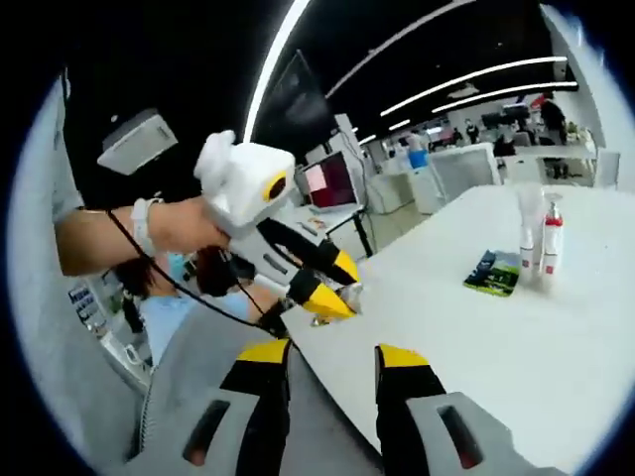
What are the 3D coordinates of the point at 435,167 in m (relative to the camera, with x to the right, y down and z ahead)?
(0.642, -0.506, 1.112)

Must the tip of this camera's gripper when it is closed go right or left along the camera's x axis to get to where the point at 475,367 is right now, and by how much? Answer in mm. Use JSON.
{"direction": "right", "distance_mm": 187}

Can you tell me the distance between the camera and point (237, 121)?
273.8 centimetres

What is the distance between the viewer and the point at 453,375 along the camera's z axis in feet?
0.695

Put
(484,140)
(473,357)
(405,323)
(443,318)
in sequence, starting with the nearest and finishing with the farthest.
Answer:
1. (473,357)
2. (443,318)
3. (405,323)
4. (484,140)

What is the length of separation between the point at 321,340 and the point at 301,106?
763 mm

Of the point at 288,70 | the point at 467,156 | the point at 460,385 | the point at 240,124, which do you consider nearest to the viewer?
the point at 460,385

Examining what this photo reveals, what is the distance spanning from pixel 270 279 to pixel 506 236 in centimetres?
58.9

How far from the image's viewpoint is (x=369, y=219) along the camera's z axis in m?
3.890

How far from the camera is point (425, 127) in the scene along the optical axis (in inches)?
193.29

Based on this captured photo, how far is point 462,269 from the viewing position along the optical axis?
41.2cm

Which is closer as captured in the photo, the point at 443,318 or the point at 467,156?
the point at 443,318

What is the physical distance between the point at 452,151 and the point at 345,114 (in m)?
4.274

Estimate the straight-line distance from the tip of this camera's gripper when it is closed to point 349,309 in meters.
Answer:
0.066

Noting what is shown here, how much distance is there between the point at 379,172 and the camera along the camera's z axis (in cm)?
379.6

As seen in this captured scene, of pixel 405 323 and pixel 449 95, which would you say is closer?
pixel 405 323

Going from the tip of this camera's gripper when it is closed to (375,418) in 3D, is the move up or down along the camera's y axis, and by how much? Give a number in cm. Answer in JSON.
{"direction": "down", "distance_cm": 16.7}

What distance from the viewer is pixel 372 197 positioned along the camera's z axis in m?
3.901

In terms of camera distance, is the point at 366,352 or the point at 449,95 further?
the point at 449,95

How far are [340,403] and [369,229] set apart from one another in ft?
10.847

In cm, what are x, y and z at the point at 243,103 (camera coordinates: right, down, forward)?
(-129.1, -215.2, 235.6)

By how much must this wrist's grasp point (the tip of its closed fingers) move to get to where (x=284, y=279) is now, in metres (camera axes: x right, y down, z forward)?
(-0.052, -0.029, 0.051)

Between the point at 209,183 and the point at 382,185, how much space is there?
382.5 cm

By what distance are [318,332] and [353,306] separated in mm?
272

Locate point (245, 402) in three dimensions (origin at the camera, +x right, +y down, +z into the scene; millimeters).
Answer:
(-29, 51, 52)

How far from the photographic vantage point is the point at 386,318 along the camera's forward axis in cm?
38.8

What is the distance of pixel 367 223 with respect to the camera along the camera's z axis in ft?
12.290
